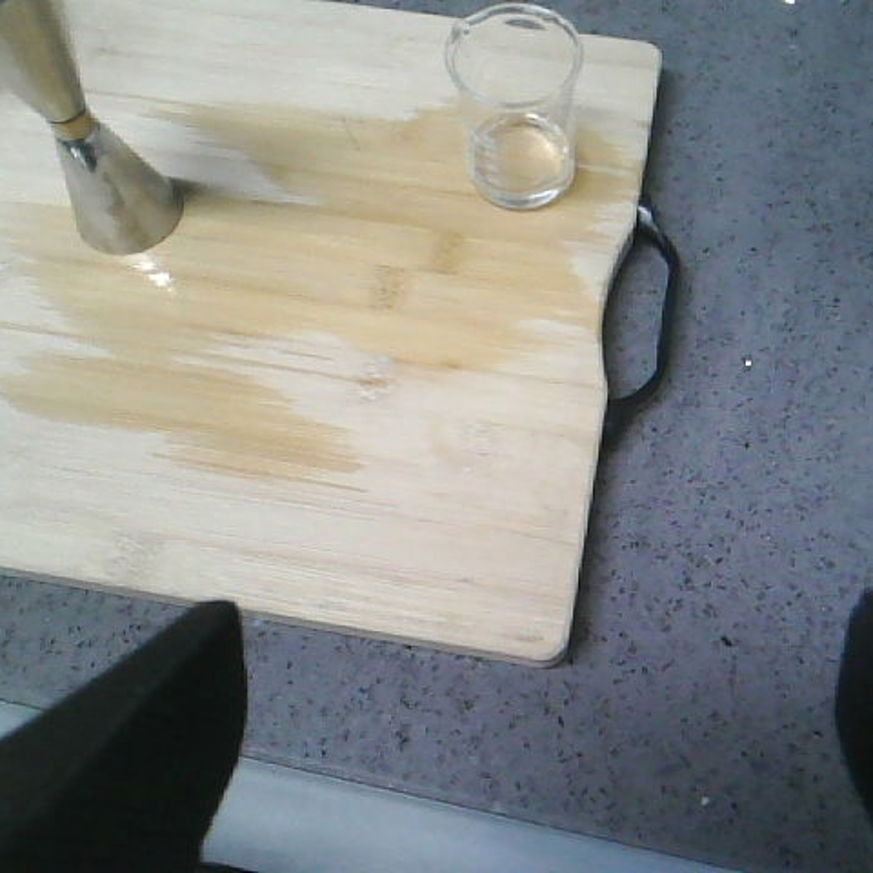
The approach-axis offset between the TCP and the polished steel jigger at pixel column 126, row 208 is 0.249 metres.
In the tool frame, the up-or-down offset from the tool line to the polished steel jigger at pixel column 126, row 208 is 0.026 metres up.
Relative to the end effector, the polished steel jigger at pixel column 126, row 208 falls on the left.
